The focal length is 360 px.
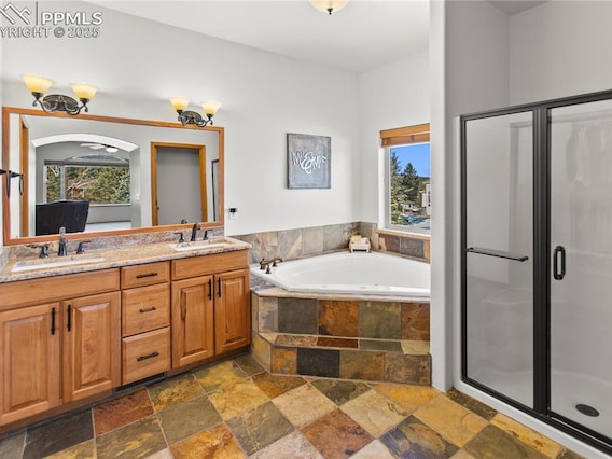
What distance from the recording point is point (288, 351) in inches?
104

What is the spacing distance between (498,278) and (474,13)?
1.88 metres

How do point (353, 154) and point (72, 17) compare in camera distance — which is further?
point (353, 154)

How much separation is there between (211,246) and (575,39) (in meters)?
3.09

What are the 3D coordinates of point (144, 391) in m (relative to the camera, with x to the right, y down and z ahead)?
(-1.13, 1.14, 2.52)

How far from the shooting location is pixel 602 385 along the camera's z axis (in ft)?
6.53

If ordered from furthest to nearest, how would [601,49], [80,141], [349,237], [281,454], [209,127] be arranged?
1. [349,237]
2. [209,127]
3. [80,141]
4. [601,49]
5. [281,454]

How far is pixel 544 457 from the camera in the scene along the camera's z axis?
5.96 feet

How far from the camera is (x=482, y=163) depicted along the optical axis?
2325 millimetres

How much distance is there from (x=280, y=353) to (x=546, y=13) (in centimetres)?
320

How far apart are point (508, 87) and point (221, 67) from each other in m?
2.54

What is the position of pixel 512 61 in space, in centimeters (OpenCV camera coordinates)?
(166, -134, 282)

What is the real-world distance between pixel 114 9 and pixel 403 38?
2495 millimetres

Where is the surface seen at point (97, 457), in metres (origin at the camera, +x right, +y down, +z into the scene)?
(-1.11, 1.21, 1.91)

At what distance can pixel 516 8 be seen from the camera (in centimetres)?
267

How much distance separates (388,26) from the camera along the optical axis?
313 centimetres

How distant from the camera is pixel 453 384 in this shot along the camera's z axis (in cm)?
246

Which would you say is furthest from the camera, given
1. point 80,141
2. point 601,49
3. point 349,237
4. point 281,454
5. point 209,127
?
point 349,237

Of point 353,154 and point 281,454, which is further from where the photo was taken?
point 353,154

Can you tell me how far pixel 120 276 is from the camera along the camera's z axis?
2402 mm

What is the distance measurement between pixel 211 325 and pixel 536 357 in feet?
7.29

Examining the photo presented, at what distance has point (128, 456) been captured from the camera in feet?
6.27

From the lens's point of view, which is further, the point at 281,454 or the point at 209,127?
the point at 209,127
